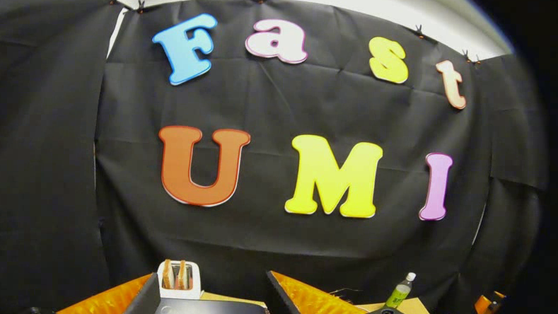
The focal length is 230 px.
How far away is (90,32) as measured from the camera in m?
0.50

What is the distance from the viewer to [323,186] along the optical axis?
71.9cm

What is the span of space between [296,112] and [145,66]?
0.61 metres

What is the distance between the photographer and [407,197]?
2.355 feet

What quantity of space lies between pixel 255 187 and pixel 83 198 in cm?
61.7

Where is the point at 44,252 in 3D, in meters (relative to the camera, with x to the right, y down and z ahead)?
(-0.713, 0.336, 0.350)

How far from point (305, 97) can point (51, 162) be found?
0.87 metres

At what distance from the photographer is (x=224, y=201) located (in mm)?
694

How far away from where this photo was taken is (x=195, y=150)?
2.312ft

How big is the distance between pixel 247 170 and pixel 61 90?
708 mm

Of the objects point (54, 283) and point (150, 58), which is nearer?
point (54, 283)

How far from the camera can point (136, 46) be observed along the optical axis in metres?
0.69

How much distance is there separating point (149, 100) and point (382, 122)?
2.778ft

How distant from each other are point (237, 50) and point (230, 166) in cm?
48.4

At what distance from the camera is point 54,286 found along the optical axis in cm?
34.3

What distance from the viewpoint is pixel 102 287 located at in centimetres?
55.8

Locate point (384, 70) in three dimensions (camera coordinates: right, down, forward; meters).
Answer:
(0.427, -0.376, 0.744)

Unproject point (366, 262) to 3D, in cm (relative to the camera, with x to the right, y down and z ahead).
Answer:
(33.7, 39.7, 68.1)

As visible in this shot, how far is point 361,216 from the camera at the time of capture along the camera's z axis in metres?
0.72
